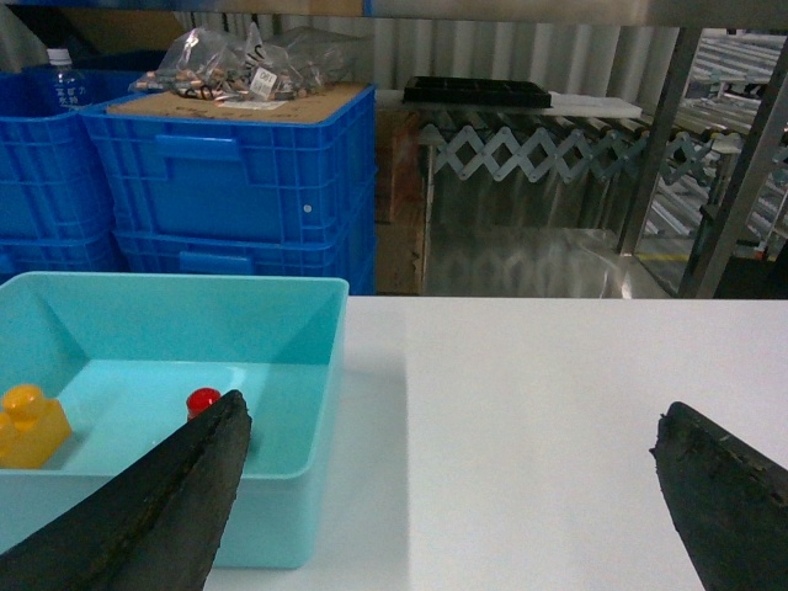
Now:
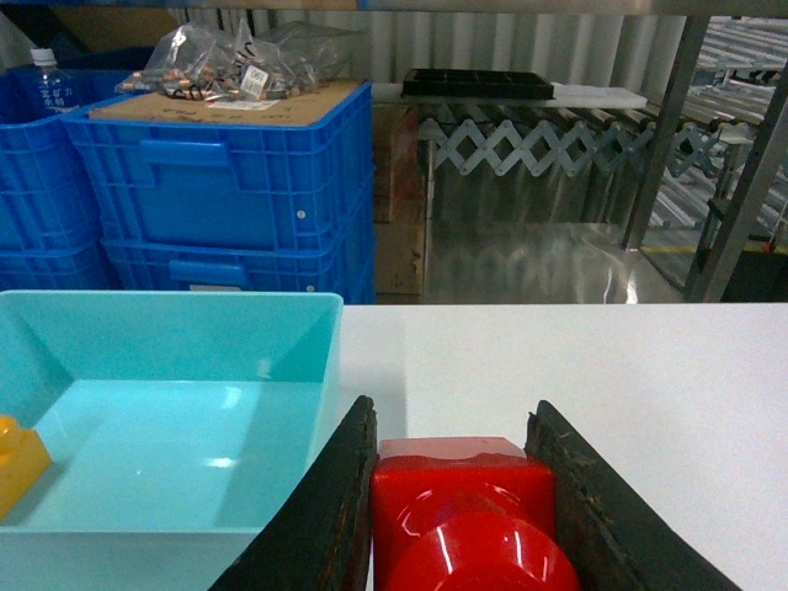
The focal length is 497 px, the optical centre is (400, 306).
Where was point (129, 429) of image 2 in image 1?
[144, 404]
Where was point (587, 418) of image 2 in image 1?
[578, 401]
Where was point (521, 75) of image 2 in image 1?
[519, 84]
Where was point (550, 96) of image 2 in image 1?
[548, 105]
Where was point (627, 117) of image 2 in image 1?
[622, 126]
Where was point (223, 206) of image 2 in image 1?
[232, 199]
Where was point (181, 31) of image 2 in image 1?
[194, 34]
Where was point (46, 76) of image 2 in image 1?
[61, 75]
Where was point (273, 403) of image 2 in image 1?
[280, 384]
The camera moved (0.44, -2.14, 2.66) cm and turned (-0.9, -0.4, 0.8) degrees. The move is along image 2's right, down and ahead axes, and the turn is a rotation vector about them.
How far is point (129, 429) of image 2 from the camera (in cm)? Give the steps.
Same point in image 1: (144, 404)
Lens distortion: small
Corrected for the turn = (144, 404) rotated by (0.9, 0.4, -0.8) degrees = (150, 399)
Parallax in y = 399 - 429 = -30 px
Pixels from centre = 399 - 306 = 93 px
Depth = (focal length * move down - pixels from centre * move ahead) / parallax = (497 * (-2.14) - 93 * 2.66) / (-30) = (-1063.58 - 247.38) / (-30) = -1310.96 / (-30) = 43.7 cm
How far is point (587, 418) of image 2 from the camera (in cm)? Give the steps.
Same point in image 1: (578, 401)
Lens distortion: small
Corrected for the turn = (578, 401) rotated by (0.9, 0.4, -0.8) degrees = (583, 391)
Parallax in y = 391 - 418 = -27 px
Pixels from centre = 391 - 306 = 85 px
Depth = (focal length * move down - pixels from centre * move ahead) / parallax = (497 * (-2.14) - 85 * 2.66) / (-27) = (-1063.58 - 226.1) / (-27) = -1289.68 / (-27) = 47.8 cm
